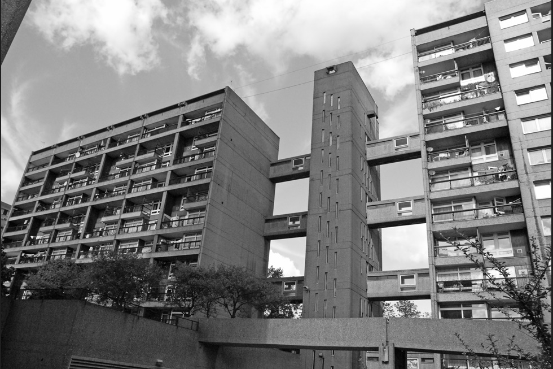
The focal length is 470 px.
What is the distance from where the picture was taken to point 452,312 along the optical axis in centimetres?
3256

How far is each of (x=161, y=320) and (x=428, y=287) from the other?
20512 millimetres

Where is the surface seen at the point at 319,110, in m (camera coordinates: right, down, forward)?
(4.24, -7.36, 46.38)

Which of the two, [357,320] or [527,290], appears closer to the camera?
[527,290]

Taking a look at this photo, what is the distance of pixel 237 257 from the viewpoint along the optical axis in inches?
1693

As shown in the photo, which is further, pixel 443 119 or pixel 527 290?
pixel 443 119

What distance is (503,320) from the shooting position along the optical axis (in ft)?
79.8

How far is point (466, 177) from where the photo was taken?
35688 mm

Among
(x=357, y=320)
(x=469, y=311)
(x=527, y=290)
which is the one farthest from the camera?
(x=469, y=311)

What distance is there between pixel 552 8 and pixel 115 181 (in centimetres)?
5031

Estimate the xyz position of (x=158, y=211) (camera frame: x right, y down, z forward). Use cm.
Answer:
(-1199, 270, 4744)

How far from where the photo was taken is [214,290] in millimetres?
32094

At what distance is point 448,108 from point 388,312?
35608mm

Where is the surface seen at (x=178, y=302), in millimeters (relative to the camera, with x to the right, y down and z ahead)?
(-7064, 8509, 33594)

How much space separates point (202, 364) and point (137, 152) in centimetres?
2920

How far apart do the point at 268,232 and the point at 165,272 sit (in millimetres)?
11239

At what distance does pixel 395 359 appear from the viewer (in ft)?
76.8

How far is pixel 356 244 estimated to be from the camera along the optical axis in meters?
39.5

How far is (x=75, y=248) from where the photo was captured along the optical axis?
5056 cm

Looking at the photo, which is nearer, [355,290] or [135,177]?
[355,290]

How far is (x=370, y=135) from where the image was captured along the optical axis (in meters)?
48.2

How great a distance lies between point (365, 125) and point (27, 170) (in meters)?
46.9

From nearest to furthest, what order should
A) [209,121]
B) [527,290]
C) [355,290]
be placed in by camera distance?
[527,290] < [355,290] < [209,121]
